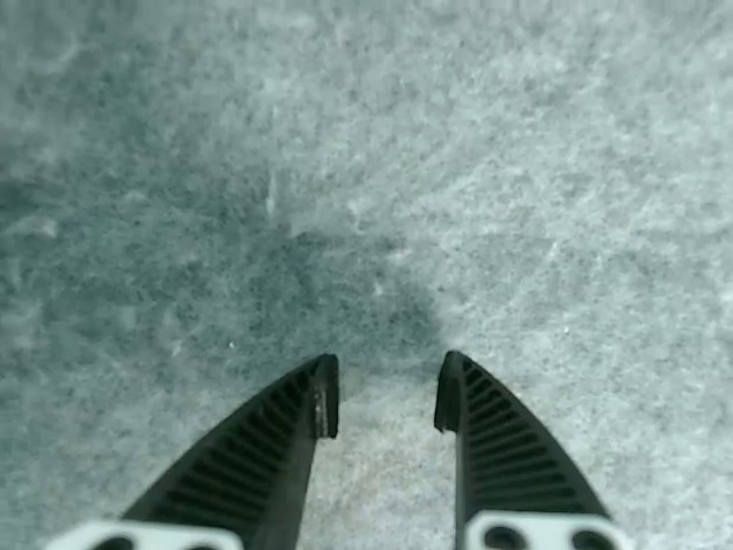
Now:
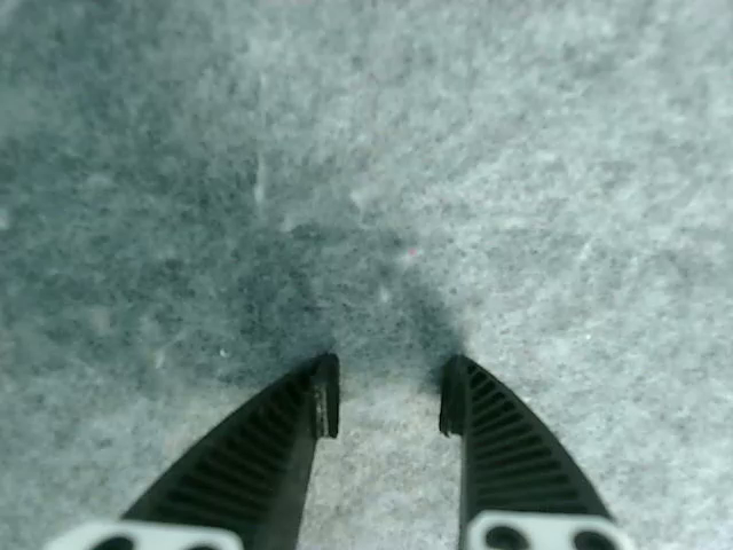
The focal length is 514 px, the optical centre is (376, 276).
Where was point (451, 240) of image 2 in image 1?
[437, 243]
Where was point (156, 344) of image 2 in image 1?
[175, 338]
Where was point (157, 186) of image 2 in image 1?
[183, 200]
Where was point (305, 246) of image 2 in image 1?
[308, 251]
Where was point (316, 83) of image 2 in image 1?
[319, 113]
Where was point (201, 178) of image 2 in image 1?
[221, 193]
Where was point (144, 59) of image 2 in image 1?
[177, 96]
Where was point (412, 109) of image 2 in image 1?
[400, 133]
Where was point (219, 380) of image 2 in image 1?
[228, 373]
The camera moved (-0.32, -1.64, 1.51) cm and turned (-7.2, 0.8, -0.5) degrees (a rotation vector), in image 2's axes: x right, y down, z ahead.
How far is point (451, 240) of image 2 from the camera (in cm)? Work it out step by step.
Same point in image 1: (437, 243)
Lens distortion: small
Without the rotation = (437, 243) rotated by (7.2, -0.8, 0.5) degrees = (431, 178)
Parallax in y = 178 - 240 = -62 px
Pixels from centre = 178 - 276 = -98 px
Depth = (focal length * move down - pixels from centre * move ahead) / parallax = (514 * (-1.64) - (-98) * 1.51) / (-62) = (-842.96 - (-147.98)) / (-62) = -694.98 / (-62) = 11.2 cm
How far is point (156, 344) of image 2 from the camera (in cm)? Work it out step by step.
Same point in image 1: (175, 338)
Lens distortion: small
Without the rotation = (175, 338) rotated by (7.2, -0.8, 0.5) degrees = (168, 271)
Parallax in y = 271 - 344 = -73 px
Pixels from centre = 271 - 276 = -5 px
Depth = (focal length * move down - pixels from centre * move ahead) / parallax = (514 * (-1.64) - (-5) * 1.51) / (-73) = (-842.96 - (-7.55)) / (-73) = -835.41 / (-73) = 11.4 cm
